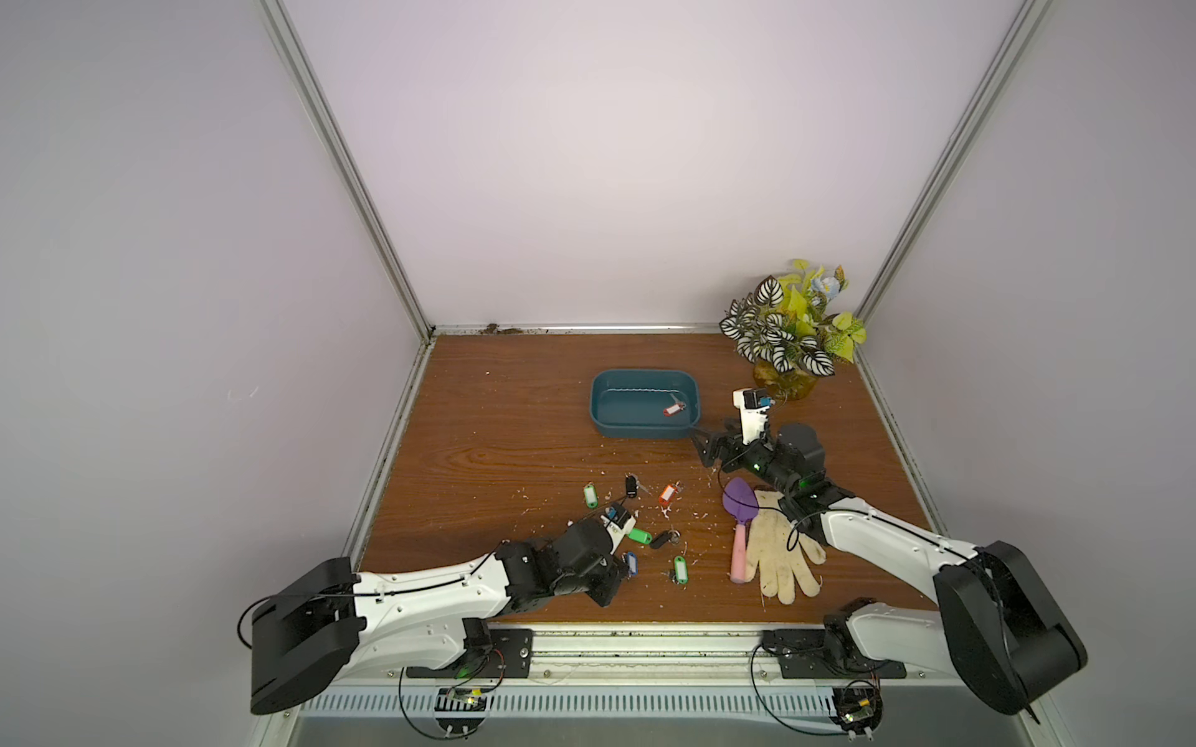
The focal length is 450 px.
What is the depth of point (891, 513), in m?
0.570
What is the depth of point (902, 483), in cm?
96.0
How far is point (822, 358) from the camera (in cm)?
86.0
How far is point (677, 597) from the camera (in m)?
0.811
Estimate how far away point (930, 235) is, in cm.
98.7
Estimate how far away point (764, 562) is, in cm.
84.2
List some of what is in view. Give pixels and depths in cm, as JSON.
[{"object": "potted plant in yellow vase", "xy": [785, 327], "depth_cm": 91.0}, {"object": "purple trowel with pink handle", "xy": [741, 498], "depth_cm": 90.8}]
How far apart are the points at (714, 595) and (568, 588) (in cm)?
30.6
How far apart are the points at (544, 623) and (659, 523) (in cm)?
27.5
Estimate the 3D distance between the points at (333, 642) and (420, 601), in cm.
9.0
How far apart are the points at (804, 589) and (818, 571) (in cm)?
5.0
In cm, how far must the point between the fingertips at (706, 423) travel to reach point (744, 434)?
10.3
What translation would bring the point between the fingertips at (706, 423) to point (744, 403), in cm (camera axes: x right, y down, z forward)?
4.5, -4.6, -9.2
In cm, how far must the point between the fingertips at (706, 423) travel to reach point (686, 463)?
17.0
